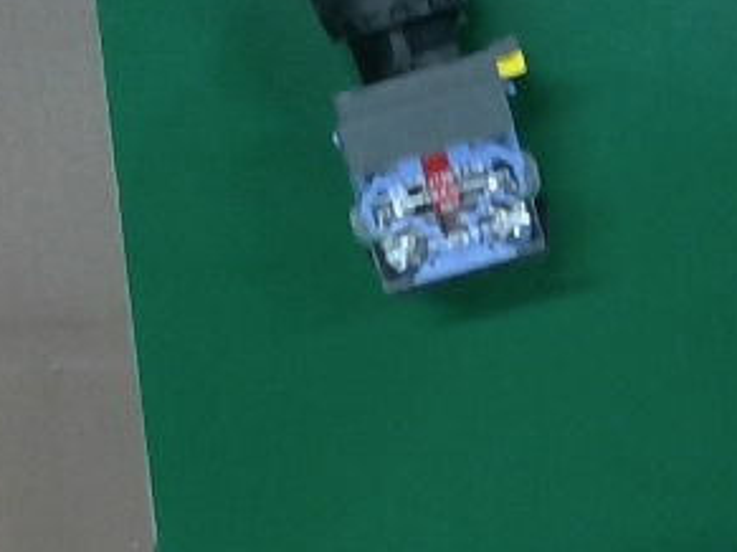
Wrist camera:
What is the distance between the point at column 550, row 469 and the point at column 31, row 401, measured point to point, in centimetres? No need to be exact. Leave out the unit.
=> 16
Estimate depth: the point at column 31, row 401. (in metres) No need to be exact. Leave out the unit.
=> 0.33
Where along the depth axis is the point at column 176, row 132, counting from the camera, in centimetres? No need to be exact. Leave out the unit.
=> 24
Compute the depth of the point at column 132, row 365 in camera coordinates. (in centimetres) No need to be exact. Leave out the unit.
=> 33
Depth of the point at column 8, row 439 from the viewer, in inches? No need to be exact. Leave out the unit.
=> 13
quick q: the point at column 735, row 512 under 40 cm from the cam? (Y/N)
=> Y
